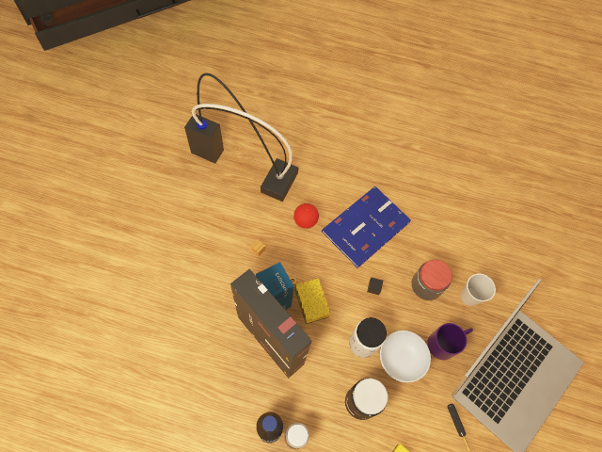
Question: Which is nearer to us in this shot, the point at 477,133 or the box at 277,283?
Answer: The box at 277,283.

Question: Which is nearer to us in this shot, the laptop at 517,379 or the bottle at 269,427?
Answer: The bottle.

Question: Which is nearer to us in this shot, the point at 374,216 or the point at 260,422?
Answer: The point at 260,422.

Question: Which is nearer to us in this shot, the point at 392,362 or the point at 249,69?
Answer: The point at 392,362.

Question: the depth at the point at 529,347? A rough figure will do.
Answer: 139 cm.

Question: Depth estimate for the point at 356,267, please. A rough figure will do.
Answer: 147 cm.

